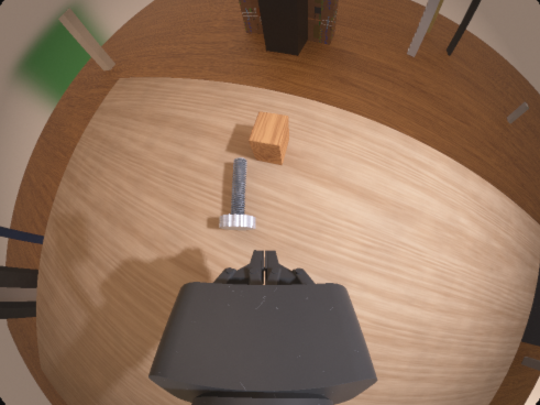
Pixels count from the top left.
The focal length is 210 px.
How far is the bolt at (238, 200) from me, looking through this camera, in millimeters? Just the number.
269
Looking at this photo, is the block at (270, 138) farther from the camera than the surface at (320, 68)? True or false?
false
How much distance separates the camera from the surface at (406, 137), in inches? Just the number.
11.7
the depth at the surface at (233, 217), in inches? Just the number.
9.7
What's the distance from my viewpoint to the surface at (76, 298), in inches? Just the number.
11.4
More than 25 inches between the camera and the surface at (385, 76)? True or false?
true
